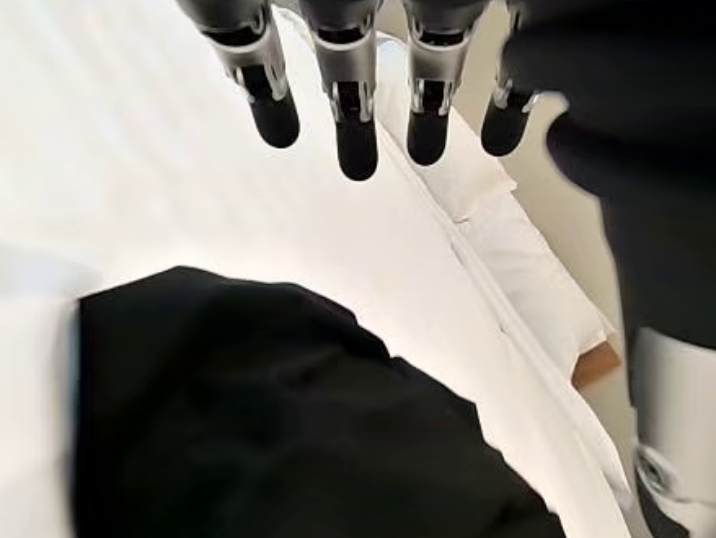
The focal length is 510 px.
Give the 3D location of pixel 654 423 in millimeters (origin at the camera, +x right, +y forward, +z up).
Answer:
(51, 82, -27)

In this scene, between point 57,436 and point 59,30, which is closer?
point 57,436

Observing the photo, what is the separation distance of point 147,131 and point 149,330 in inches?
6.62

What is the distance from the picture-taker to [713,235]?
5.4 centimetres

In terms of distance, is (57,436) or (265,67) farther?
(57,436)

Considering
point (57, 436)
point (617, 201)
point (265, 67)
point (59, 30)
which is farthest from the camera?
point (59, 30)

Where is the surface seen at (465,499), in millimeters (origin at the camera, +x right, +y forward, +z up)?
(47, 220, -101)

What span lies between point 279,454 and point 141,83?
28.0cm

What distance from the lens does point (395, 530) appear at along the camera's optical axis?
0.20 m

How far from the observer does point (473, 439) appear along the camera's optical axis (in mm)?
258

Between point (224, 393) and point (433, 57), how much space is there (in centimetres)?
16.5

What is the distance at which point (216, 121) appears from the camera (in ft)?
1.37

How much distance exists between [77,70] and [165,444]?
0.788 feet

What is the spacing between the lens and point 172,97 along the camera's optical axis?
39.0 centimetres

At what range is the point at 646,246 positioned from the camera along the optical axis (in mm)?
62

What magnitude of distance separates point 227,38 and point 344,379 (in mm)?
171

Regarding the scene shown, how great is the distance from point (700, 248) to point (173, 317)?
0.23 m

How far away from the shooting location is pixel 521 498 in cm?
23.5

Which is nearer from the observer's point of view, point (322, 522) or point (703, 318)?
point (703, 318)

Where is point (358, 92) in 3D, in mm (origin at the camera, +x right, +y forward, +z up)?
(0, 168, 58)

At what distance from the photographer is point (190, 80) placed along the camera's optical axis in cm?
41.7

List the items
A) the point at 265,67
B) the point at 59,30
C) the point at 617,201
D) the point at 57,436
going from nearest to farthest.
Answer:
the point at 617,201
the point at 265,67
the point at 57,436
the point at 59,30

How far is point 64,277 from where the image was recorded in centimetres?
26.1
